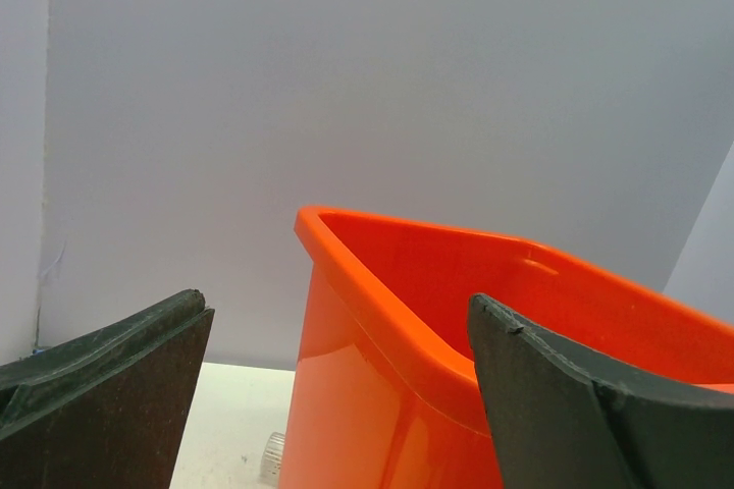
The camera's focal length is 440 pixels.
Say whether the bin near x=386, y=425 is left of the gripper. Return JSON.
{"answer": false}
